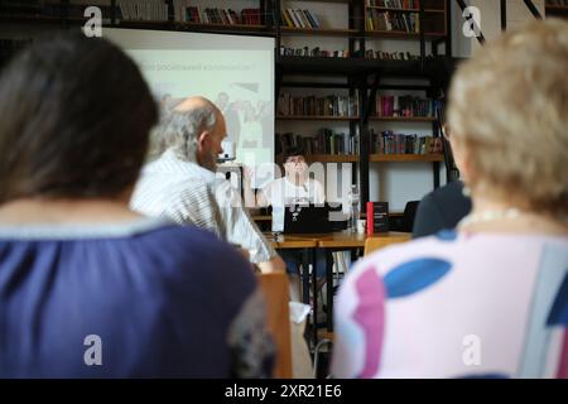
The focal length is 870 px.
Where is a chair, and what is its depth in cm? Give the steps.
Position in the image: (278, 320)
Endpoints: (273, 273), (285, 378)
Span in the image = √((285 − 273)² + (378 − 273)²) = 106 px
Real span ≈ 34.0 cm
Depth = focal length × real span / span in the image = 870 × 34.0 / 106 = 279.1 cm
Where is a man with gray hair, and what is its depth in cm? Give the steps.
Position in the image: (198, 182)
Endpoints: (162, 120), (265, 272)
Span in the image = √((265 − 162)² + (272 − 120)²) = 184 px
Real span ≈ 75.8 cm
Depth = focal length × real span / span in the image = 870 × 75.8 / 184 = 358.4 cm
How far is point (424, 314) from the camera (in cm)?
230.6
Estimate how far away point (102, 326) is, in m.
2.224
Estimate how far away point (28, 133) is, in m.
2.268
